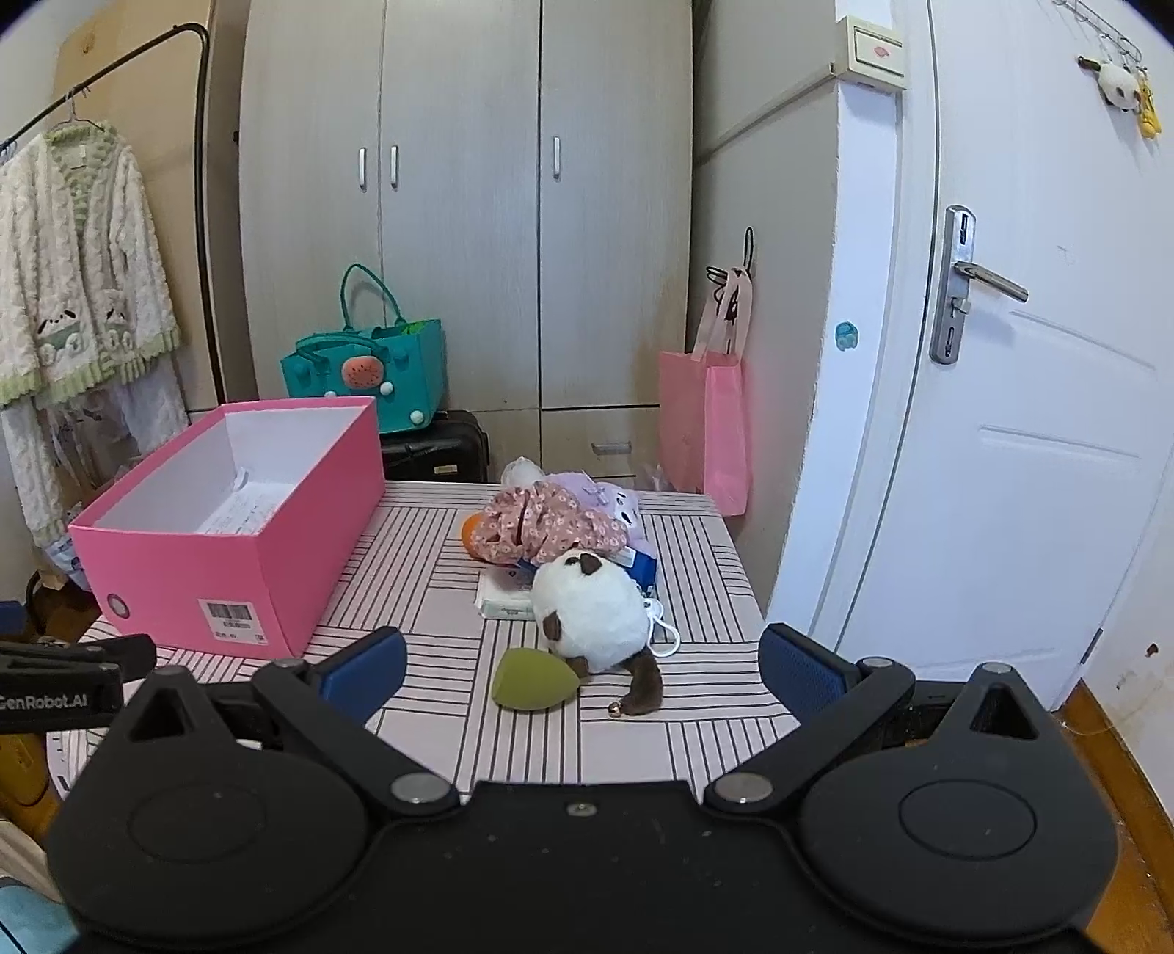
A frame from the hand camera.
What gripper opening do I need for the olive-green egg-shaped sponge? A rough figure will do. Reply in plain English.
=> The width across the olive-green egg-shaped sponge works out to 0.05 meters.
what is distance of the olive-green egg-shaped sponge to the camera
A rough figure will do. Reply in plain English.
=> The range from the camera to the olive-green egg-shaped sponge is 0.33 meters.
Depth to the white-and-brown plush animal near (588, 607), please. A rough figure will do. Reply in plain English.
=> The depth at the white-and-brown plush animal near (588, 607) is 0.34 meters.
